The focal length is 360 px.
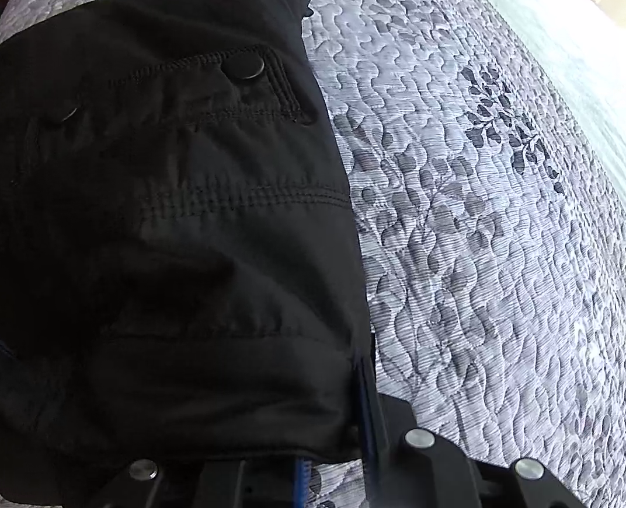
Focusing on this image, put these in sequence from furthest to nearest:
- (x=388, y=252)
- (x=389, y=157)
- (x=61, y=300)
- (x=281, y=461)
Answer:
1. (x=389, y=157)
2. (x=388, y=252)
3. (x=61, y=300)
4. (x=281, y=461)

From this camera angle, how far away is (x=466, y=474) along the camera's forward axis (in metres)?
0.060

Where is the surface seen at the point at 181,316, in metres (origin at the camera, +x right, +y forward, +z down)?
(-0.035, 0.089, 0.016)

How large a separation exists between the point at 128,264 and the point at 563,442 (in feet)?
1.080

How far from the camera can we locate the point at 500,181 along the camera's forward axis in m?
0.296

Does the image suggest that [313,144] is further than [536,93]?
No

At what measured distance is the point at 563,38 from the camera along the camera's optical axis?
560 millimetres

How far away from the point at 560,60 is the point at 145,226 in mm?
769

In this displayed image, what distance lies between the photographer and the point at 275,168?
0.385 feet

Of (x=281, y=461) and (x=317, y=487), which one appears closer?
(x=281, y=461)

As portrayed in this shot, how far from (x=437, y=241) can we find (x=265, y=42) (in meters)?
0.174

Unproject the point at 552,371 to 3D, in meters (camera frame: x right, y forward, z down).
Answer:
(0.198, 0.237, 0.095)

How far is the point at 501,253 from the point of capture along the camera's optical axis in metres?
0.261

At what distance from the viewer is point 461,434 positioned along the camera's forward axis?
0.651 feet

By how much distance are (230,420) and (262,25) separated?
0.180 m

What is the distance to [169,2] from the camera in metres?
0.155

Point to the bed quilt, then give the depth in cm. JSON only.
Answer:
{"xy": [508, 253], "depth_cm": 26.3}

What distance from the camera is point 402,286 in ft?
0.743
